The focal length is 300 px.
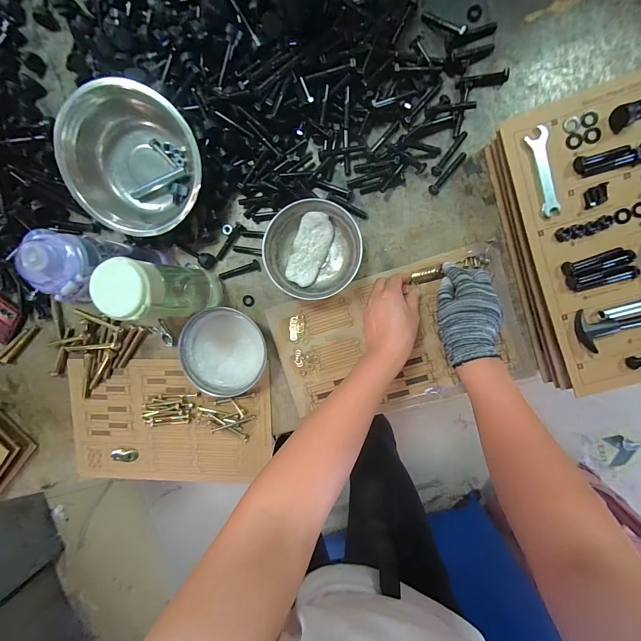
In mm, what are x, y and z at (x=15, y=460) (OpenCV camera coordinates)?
(-606, 278, 591)

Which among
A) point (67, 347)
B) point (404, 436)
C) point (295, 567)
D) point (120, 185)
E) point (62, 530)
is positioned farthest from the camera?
point (62, 530)

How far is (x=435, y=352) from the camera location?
49.4cm

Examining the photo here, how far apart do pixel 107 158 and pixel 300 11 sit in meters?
0.356

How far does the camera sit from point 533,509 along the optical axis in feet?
1.003

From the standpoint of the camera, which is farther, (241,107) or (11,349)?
(11,349)

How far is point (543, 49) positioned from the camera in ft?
1.449

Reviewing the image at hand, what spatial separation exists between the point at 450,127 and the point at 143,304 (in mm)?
504

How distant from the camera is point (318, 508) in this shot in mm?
290

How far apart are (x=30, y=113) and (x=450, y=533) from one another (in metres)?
1.716

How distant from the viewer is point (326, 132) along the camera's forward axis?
0.464m

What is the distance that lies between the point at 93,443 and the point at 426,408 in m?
1.187

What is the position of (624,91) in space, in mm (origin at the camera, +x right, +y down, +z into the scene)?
(388, -292, 379)

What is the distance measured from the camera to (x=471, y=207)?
472 millimetres

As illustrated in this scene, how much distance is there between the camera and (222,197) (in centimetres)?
49.7

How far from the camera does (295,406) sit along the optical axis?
0.534 meters

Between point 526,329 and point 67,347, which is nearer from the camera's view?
point 526,329

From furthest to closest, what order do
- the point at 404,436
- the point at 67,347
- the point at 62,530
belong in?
the point at 62,530
the point at 404,436
the point at 67,347

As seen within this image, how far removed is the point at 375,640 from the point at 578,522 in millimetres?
208

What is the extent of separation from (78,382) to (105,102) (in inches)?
18.62

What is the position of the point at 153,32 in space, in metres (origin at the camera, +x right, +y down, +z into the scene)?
(-0.254, -0.438, 0.453)

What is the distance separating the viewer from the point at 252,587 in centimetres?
22.9

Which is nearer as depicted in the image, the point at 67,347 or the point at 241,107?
the point at 241,107
